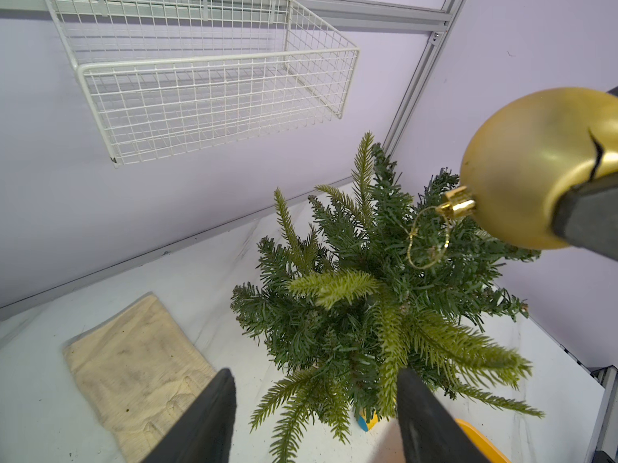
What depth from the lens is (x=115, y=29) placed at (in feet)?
0.994

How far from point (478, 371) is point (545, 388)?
584 millimetres

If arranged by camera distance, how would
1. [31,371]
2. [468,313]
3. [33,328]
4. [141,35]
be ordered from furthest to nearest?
1. [33,328]
2. [31,371]
3. [141,35]
4. [468,313]

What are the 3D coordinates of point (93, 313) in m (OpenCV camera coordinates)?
(-0.346, 0.124, 0.452)

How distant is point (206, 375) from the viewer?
419 millimetres

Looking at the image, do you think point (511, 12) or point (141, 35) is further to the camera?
point (511, 12)

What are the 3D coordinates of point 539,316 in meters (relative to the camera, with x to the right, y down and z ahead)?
(0.585, 0.202, 0.659)

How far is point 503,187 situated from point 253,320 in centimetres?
20.1

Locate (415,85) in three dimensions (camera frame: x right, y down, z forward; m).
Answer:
(0.284, -0.362, 0.700)

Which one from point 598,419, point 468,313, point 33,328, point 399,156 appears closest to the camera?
point 468,313

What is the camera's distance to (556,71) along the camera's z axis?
49.5 centimetres

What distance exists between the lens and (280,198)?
291mm

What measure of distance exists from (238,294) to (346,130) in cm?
52.7

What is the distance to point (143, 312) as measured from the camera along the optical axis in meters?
0.462

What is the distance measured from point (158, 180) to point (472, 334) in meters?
0.486

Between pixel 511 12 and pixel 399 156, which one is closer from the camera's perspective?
pixel 511 12

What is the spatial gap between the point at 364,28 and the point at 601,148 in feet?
1.766

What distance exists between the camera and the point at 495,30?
1.801ft

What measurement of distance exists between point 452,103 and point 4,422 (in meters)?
0.961

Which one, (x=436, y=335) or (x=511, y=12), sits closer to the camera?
(x=436, y=335)

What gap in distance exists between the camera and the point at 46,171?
0.365m

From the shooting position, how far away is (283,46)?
43.2 cm

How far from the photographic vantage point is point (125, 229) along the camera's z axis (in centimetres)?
49.3
